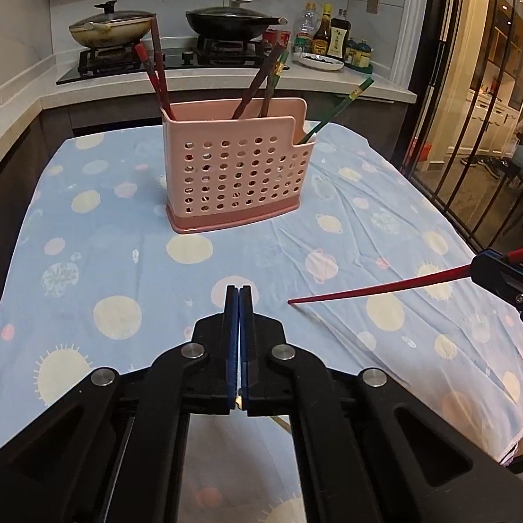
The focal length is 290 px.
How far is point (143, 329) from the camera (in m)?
0.255
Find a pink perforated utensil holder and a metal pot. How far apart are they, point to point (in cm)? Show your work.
Pink perforated utensil holder: at (229, 171), depth: about 32.5 cm
Metal pot: at (110, 29), depth: about 71.7 cm
Gap in the image plane: about 67.7 cm
Depth gap = 71.7 - 32.5 = 39.2 cm
Total distance = sqrt(gap in the image plane^2 + depth gap^2) = sqrt(67.7^2 + 39.2^2) = 78.2 cm
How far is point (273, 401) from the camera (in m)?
0.065
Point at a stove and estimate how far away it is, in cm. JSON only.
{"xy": [210, 54], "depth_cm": 93.3}
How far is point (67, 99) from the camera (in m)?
0.655
